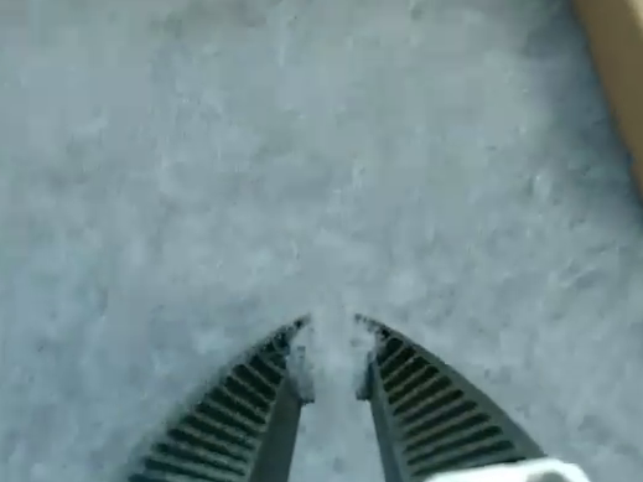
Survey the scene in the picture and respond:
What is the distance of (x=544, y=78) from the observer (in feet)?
0.693

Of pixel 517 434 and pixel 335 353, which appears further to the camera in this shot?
pixel 335 353

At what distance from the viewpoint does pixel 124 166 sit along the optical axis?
22.0 cm

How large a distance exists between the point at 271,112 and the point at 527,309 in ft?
0.399

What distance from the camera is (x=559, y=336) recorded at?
16.6cm

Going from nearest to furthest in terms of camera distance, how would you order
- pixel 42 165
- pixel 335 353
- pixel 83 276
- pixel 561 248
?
1. pixel 335 353
2. pixel 561 248
3. pixel 83 276
4. pixel 42 165

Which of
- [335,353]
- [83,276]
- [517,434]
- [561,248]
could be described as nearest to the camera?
[517,434]

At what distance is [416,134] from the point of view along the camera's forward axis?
208 mm

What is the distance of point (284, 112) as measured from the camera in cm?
22.2

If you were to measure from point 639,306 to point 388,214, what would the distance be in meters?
0.083

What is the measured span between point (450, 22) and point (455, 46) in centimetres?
1.4

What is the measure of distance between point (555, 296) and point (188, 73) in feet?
0.556

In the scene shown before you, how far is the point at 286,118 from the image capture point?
0.220m

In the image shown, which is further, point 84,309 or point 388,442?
point 84,309

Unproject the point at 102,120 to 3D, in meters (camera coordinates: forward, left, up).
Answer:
(0.233, 0.089, 0.049)

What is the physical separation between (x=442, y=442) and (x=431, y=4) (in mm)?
203

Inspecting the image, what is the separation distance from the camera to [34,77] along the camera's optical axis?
0.823ft

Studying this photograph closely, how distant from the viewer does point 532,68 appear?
21.4 centimetres

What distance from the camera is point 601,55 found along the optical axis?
20.3 cm

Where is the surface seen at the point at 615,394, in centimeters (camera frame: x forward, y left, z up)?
(15.6, -8.3, -4.4)

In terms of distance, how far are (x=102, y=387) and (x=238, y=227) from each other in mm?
67

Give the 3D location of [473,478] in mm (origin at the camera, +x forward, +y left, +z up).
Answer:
(76, -21, -32)

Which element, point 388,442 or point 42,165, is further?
point 42,165
